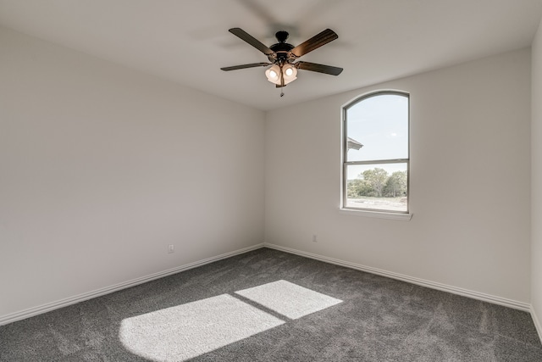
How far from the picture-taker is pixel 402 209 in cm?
332

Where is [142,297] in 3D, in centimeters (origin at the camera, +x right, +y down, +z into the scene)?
(-141, 128, 272)

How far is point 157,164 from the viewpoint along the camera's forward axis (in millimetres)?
3273

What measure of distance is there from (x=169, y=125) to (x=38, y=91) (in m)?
1.33

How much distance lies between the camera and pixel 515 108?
99.8 inches

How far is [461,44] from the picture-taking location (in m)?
2.44

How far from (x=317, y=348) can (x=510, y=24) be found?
3149 millimetres

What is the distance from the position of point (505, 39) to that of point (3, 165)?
477 centimetres

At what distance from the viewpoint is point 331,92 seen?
12.4 feet

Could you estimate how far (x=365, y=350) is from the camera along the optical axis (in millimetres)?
1896

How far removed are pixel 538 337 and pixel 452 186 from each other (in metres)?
1.49

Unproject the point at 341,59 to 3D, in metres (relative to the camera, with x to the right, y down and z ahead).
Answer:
(0.79, -1.35, 2.76)

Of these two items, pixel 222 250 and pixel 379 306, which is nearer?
pixel 379 306

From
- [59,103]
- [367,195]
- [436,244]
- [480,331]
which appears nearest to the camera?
[480,331]

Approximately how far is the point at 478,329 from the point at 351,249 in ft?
5.50

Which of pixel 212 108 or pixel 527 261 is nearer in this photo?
pixel 527 261

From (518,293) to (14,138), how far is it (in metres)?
5.11

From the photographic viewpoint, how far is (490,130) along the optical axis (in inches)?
105

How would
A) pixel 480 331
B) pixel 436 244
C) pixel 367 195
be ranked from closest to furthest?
pixel 480 331, pixel 436 244, pixel 367 195

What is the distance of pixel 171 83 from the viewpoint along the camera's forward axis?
3.41 meters

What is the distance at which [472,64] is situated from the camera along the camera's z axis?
2762mm

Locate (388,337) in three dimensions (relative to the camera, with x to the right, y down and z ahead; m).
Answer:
(0.97, 1.30, 2.05)

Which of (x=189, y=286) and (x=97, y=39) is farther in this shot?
(x=189, y=286)
